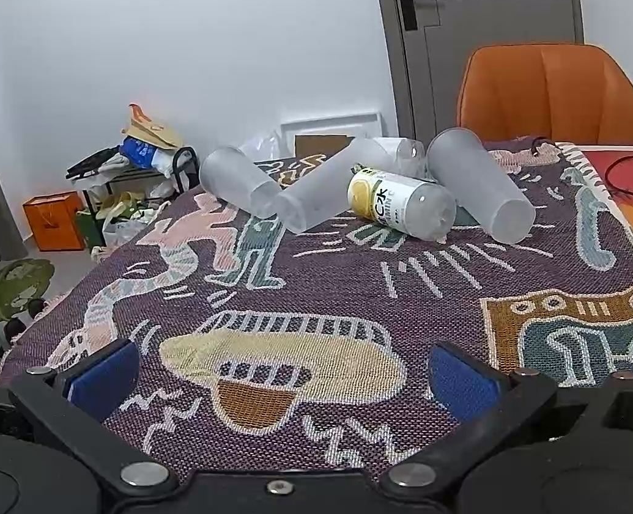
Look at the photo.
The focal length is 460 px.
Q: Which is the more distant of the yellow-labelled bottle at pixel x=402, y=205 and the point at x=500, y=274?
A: the yellow-labelled bottle at pixel x=402, y=205
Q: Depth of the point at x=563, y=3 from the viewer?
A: 1511 millimeters
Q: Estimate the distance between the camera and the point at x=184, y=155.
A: 2110 millimeters
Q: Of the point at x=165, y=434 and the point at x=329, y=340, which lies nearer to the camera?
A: the point at x=165, y=434
